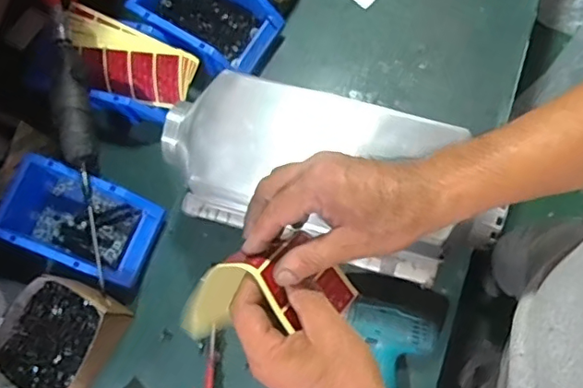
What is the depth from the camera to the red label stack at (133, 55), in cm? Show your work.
Edges: (65, 15), (196, 74)
Physical size parallel to the image plane ≈ 19.0 cm
Apparent size = √((196 - 65)² + (74 - 15)²) = 144 px
Focal length ≈ 550 px
Depth = focal length · physical size / apparent size = 550 · 19.0 / 144 = 72.6 cm
